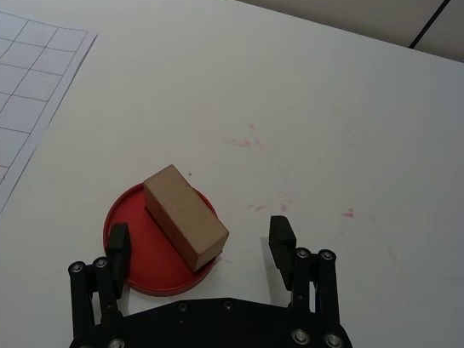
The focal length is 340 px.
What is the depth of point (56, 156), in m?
0.218
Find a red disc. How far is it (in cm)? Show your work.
Location: (158, 270)
Endpoints: (110, 208), (187, 289)
Apparent size = √((187 - 110)² + (289 - 208)²) = 112 px
Real size ≈ 6.2 cm
Distance = focal length · real size / apparent size = 340 · 6.2 / 112 = 18.8 cm
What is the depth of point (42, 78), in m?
0.257
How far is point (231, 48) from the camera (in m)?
0.305
